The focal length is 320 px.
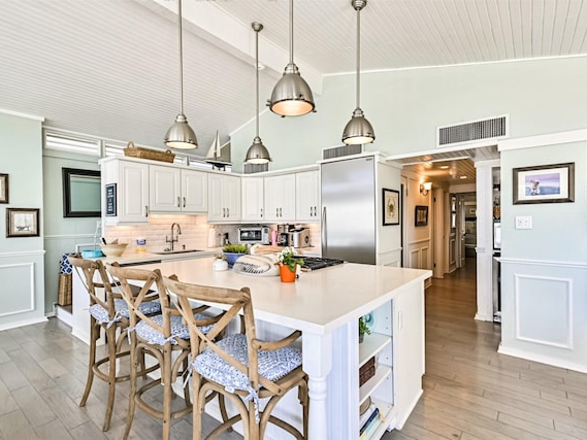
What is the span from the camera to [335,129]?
4.57 m

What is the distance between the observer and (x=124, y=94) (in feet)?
13.2

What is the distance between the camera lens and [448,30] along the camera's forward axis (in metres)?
2.75

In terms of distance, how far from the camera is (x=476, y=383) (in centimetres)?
263

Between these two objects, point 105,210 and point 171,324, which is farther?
point 105,210

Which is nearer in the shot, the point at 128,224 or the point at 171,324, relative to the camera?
the point at 171,324

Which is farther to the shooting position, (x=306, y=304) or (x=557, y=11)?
(x=557, y=11)

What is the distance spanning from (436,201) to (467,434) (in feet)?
19.8

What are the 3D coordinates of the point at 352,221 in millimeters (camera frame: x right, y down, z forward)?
(771, 12, 4189)

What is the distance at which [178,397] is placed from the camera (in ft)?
7.97

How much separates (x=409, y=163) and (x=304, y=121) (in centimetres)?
169

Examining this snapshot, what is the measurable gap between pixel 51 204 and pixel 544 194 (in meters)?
5.99

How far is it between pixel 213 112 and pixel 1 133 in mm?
2692

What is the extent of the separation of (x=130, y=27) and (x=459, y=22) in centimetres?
301

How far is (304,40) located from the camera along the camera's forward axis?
329 centimetres

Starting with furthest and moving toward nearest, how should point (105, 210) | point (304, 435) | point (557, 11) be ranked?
1. point (105, 210)
2. point (557, 11)
3. point (304, 435)

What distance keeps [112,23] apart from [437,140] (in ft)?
11.8

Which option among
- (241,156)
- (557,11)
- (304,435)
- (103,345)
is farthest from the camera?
(241,156)

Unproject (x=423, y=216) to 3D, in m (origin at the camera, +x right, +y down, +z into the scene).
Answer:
(2.58, -0.06, 6.36)

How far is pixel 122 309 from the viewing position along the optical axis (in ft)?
7.03

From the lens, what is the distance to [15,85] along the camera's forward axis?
11.4 feet

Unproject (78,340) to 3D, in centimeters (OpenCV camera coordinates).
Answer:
(-247, 139, 358)

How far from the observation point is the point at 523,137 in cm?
316
